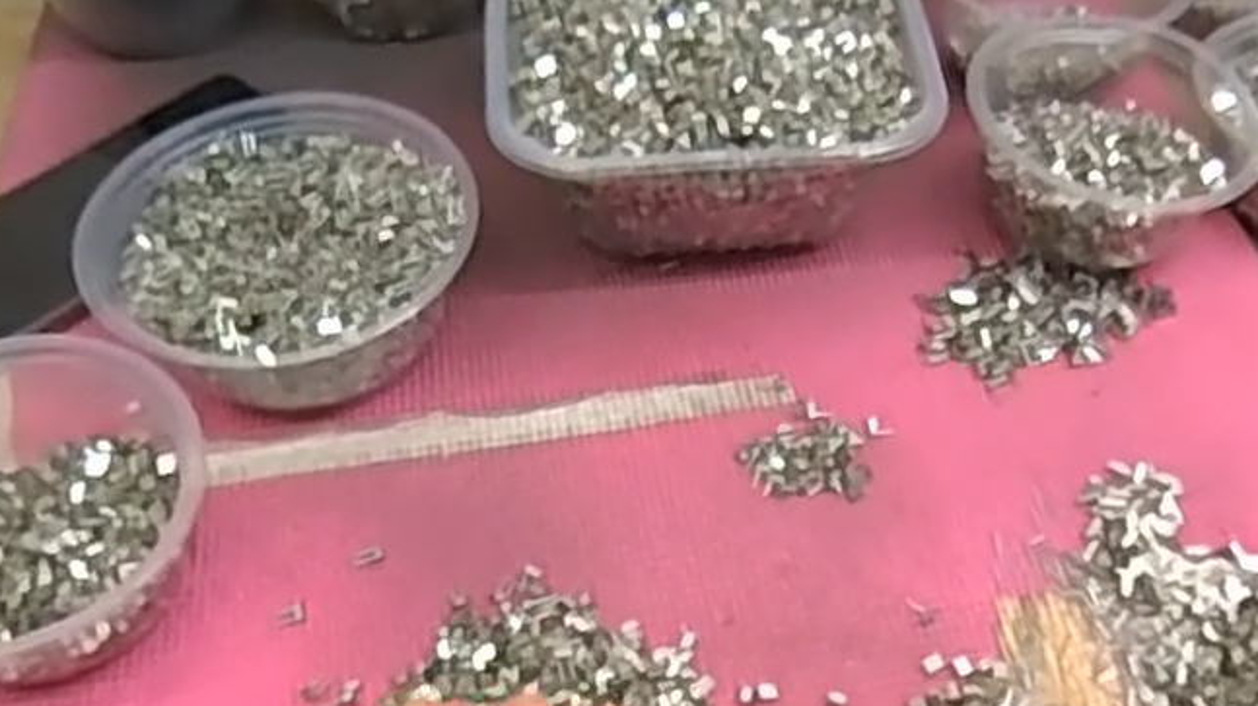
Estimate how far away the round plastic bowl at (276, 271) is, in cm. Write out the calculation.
Edge pixels: (69, 252), (472, 250)
Actual size ≈ 15.3 cm
Apparent size = √((472 - 69)² + (252 - 250)²) = 403 px
Focal length ≈ 1320 px
Distance from the camera = focal length · actual size / apparent size = 1320 · 15.3 / 403 = 50.1 cm
